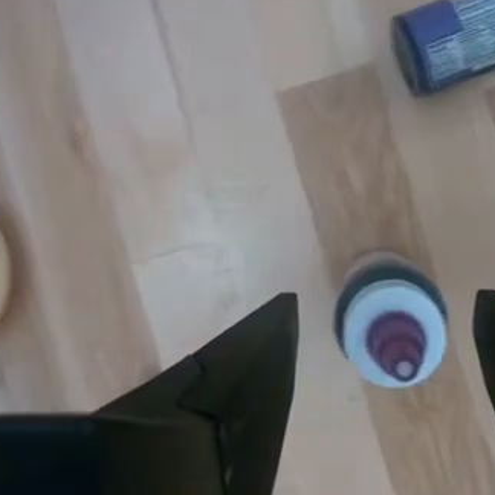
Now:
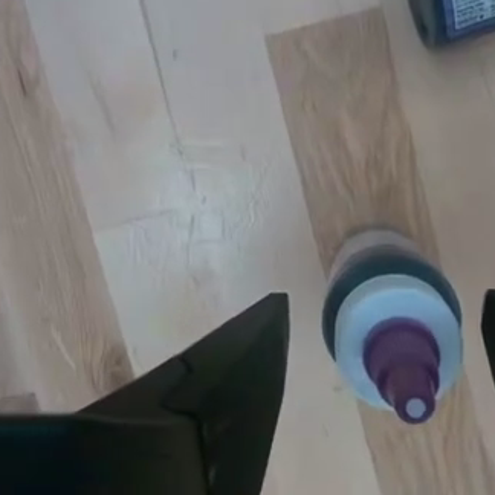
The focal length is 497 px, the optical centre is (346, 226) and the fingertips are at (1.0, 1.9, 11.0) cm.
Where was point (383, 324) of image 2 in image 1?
[386, 316]
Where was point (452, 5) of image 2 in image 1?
[431, 61]
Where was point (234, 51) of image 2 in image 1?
[250, 106]
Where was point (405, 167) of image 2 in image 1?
[402, 197]
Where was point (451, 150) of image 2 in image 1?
[440, 181]
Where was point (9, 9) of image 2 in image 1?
[62, 80]
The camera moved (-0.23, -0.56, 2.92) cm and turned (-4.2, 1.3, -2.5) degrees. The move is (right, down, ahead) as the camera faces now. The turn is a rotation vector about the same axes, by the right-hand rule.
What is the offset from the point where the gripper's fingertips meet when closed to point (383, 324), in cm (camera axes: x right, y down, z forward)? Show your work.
Match in image 1: (386, 316)
Lens distortion: small
Corrected for the turn = (386, 316) rotated by (4.2, -1.3, 2.5) degrees = (371, 280)
Shift in y = 280 - 324 = -44 px
Pixels from centre = 280 - 226 = 54 px
Depth = (focal length × move down - pixels from centre × move ahead) / shift = (497 × (-0.56) - 54 × 2.92) / (-44) = (-278.32 - 157.68) / (-44) = -436 / (-44) = 9.9 cm
Right of the camera = (x - centre x) × depth / focal length = (383 - 346) × 9.9 / 497 = 0.7 cm
Down from the camera = (y - centre y) × depth / focal length = (324 - 226) × 9.9 / 497 = 2.0 cm
Offset = (right, down, depth) - fingertips = (0.7, 2.0, 9.9) - (1.0, 1.9, 11.0) = (-0.3, 0.1, -1.1) cm
Between the fingers? yes
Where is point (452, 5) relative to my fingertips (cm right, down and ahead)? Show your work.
Match in image 1: (431, 61)
Lens distortion: small
Corrected for the turn = (431, 61) rotated by (4.2, -1.3, 2.5) degrees = (430, 24)
Shift in x = 430 - 452 = -22 px
Pixels from centre = 430 - 346 = 84 px
Depth = (focal length × move right - pixels from centre × move ahead) / shift = (497 × (-0.23) - 84 × 2.92) / (-22) = (-114.31 - 245.28) / (-22) = -359.59 / (-22) = 16.3 cm
Right of the camera = (x - centre x) × depth / focal length = (452 - 346) × 16.3 / 497 = 3.5 cm
Down from the camera = (y - centre y) × depth / focal length = (5 - 226) × 16.3 / 497 = -7.2 cm
Offset = (right, down, depth) - fingertips = (3.5, -7.2, 16.3) - (1.0, 1.9, 11.0) = (2.5, -9.1, 5.3) cm
Between the fingers? no
